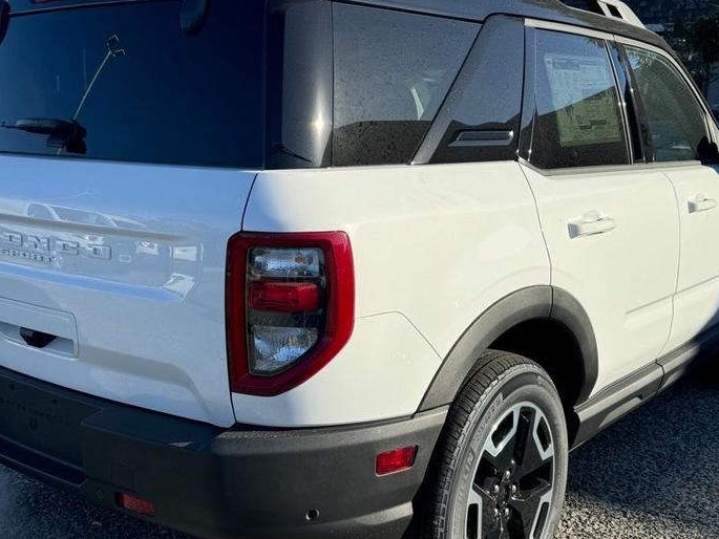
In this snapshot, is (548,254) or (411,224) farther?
(548,254)

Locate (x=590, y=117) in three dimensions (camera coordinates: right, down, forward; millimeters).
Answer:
(833, -547, 2998)

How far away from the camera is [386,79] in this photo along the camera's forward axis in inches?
86.1

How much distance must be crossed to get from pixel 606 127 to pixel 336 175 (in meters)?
1.49

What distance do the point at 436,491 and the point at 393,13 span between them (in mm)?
1291

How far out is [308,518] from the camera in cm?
199

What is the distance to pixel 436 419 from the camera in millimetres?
2137

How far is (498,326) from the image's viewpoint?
2.32 meters

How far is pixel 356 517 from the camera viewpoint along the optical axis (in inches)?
80.6

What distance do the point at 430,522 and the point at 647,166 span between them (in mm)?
1783

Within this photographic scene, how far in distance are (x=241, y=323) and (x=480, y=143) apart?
945 mm

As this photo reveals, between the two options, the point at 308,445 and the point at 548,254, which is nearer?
the point at 308,445

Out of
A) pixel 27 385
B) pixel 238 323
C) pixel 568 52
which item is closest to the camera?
pixel 238 323

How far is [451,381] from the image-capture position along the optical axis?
217 cm

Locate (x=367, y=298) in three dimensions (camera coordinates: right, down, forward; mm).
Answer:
(20, 68, 1945)

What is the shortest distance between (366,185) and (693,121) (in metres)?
2.33

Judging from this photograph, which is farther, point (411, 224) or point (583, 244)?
point (583, 244)

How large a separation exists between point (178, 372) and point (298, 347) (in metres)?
0.33

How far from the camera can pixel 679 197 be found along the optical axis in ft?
11.0

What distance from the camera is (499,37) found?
257 centimetres

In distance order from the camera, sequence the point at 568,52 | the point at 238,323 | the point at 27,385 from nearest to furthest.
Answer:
the point at 238,323
the point at 27,385
the point at 568,52

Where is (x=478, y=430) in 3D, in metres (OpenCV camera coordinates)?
(0.32, 0.44, 2.26)

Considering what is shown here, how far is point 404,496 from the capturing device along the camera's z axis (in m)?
2.11
